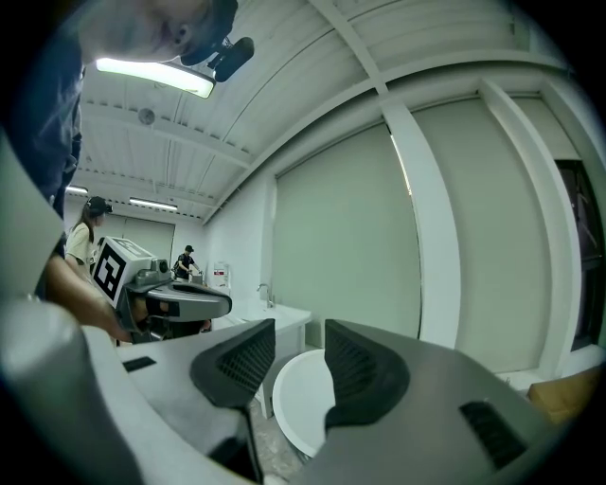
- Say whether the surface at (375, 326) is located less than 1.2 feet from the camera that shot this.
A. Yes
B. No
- B.
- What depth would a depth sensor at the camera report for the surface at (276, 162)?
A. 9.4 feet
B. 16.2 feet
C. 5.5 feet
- C.
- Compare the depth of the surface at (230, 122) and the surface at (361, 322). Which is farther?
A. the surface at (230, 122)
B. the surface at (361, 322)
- A.
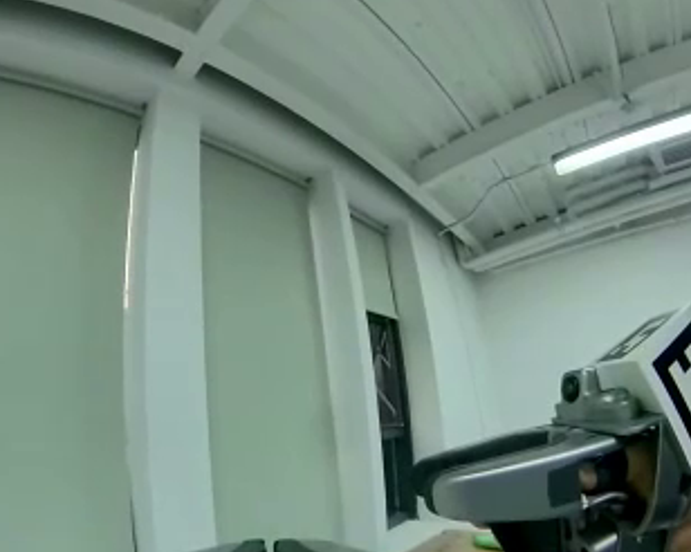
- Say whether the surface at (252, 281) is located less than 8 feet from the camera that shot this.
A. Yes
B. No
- A.
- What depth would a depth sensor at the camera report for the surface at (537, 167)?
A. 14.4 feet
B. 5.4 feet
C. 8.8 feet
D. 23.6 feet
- C.
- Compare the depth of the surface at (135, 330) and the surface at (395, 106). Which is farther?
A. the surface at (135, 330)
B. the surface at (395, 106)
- B.
